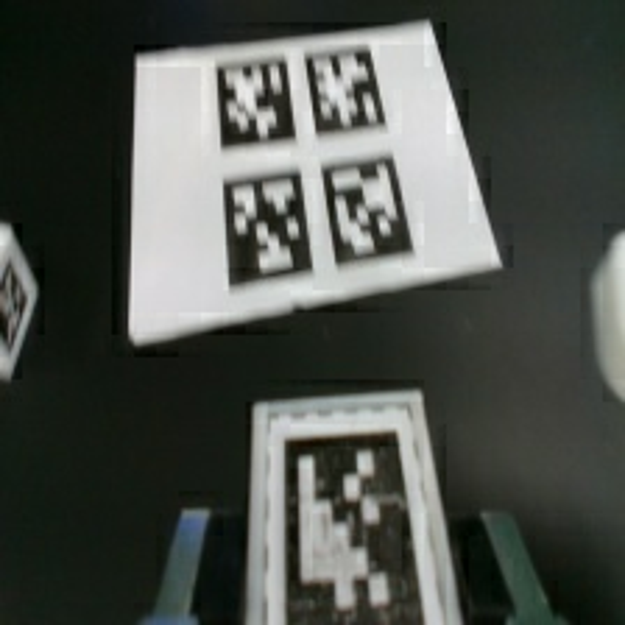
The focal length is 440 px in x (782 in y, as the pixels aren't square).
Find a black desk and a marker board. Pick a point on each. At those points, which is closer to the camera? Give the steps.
Black desk: at (71, 419), depth ≈ 21.3 cm
Marker board: at (302, 174), depth ≈ 27.4 cm
Compare the depths: 21.3 < 27.4
Closer: black desk
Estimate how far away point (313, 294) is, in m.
0.245
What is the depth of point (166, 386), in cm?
22.2
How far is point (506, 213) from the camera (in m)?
0.275
